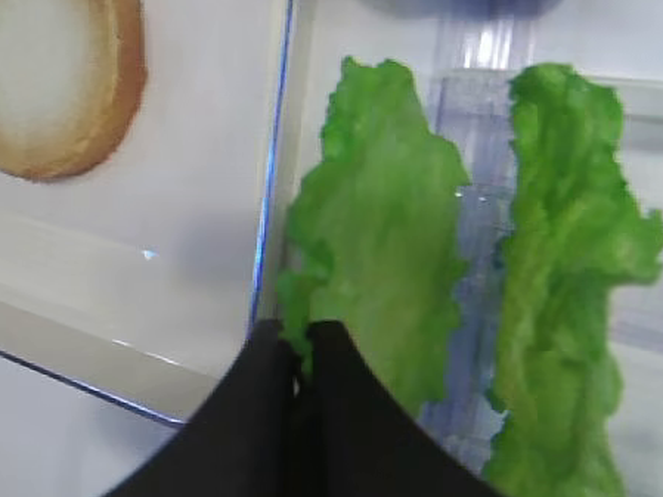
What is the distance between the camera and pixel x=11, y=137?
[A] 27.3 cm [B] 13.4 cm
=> [A]
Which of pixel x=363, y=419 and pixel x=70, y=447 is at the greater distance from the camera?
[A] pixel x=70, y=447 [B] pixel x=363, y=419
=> [A]
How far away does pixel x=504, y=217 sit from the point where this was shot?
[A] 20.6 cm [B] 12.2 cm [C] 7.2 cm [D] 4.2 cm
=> [A]
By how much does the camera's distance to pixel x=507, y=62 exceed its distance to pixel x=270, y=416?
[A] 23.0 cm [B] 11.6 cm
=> [B]
